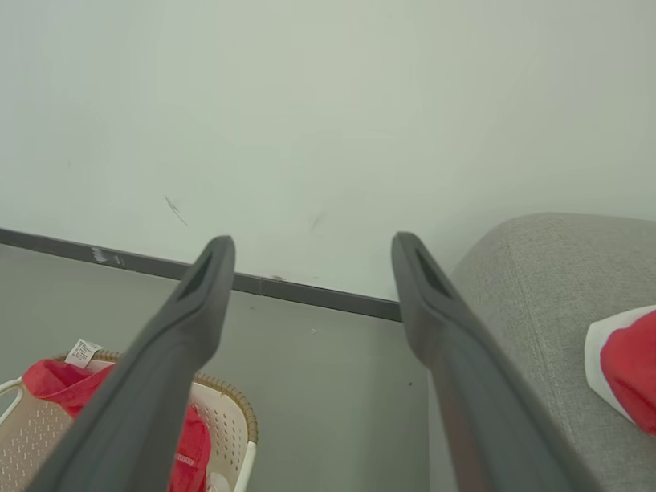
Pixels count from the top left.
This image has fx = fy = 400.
Prompt: distance camera the spot at column 152, row 197
Response: 0.667 m

Prompt: What is the distance between the spot at column 642, row 375 and the spot at column 618, row 419, measured point to point?
Response: 0.032 m

Prompt: If you stretched a string from the spot at column 42, row 191 straight to the spot at column 119, row 268, how long would it be?
Response: 0.206 m

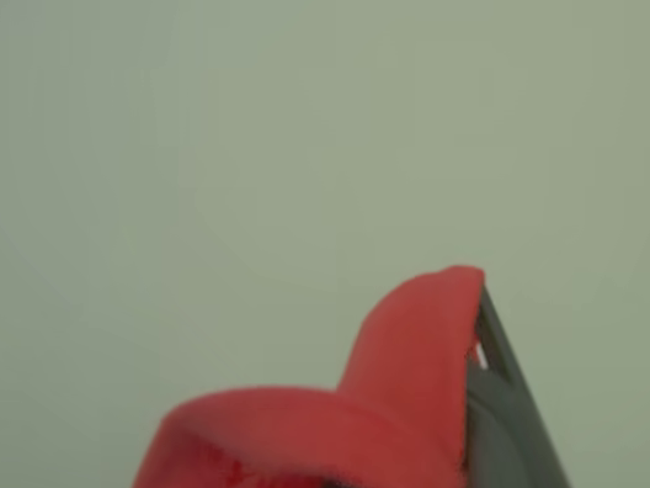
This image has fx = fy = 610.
Prompt: distance camera the spot at column 335, row 178
Response: 0.418 m

Prompt: What is the distance between the spot at column 117, row 303 and the spot at column 211, row 207, measured point to point?
Response: 0.095 m

Prompt: If you stretched a string from the spot at column 142, row 261 straight to the spot at column 335, row 178, how long would it be?
Response: 0.140 m

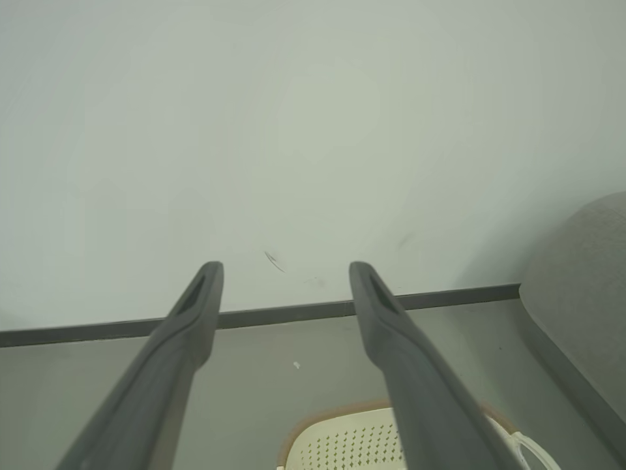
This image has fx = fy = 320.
Prompt: distance camera the spot at column 53, row 232
Response: 0.501 m

Prompt: What is the distance between the spot at column 53, row 232 and the spot at column 248, row 69, measured point to point?
Response: 0.424 m

Prompt: If you stretched a string from the spot at column 85, row 187 straight to the spot at column 234, row 346, how long would it be?
Response: 0.396 m

